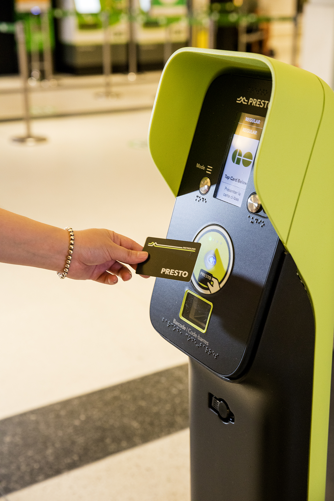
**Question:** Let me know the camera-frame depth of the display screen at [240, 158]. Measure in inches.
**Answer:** 41.7 in.

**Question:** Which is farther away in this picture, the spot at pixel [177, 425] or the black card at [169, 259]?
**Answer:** The spot at pixel [177, 425].

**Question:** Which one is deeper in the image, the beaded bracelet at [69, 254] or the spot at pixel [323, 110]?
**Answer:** The beaded bracelet at [69, 254].

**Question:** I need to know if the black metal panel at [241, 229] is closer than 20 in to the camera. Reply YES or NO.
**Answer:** NO.

